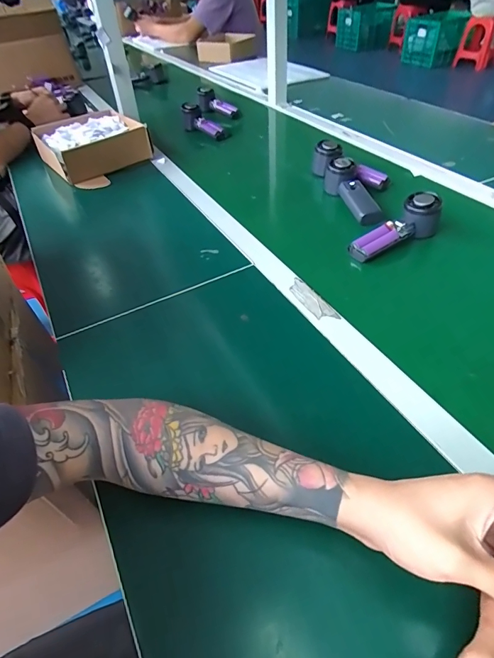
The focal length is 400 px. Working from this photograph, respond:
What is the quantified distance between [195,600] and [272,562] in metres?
0.08

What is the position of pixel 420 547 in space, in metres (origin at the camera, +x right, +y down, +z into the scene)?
(0.112, 0.141, 0.255)

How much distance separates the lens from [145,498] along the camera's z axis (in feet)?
1.26

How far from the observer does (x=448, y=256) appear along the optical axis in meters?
0.72

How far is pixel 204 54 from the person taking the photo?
5.405ft

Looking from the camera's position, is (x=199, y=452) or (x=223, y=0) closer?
(x=199, y=452)

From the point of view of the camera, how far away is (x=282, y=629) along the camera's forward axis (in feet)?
1.14

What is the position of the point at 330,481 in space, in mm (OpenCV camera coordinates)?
(63, 116, 300)

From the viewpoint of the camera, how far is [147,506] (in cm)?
38.4

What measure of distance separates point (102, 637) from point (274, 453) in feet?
0.91

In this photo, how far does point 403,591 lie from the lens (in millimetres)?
321

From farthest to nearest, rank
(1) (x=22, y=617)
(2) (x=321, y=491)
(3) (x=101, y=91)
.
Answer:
(3) (x=101, y=91) > (1) (x=22, y=617) > (2) (x=321, y=491)

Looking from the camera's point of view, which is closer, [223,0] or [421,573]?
[421,573]

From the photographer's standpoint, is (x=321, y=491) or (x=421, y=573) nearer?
(x=421, y=573)

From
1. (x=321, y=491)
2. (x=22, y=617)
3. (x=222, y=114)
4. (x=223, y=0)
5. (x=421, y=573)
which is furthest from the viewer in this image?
(x=223, y=0)

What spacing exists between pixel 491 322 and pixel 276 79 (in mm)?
842

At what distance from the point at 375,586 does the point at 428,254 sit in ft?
1.88

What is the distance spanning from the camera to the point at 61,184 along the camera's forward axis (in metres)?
0.89

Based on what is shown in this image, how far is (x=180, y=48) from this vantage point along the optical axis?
208.9cm

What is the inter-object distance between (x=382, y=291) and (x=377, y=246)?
0.21m

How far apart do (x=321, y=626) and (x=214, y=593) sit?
10.0 centimetres

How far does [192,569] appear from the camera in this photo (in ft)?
1.24

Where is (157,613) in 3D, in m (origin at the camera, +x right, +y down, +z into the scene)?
(-0.084, 0.266, 0.369)
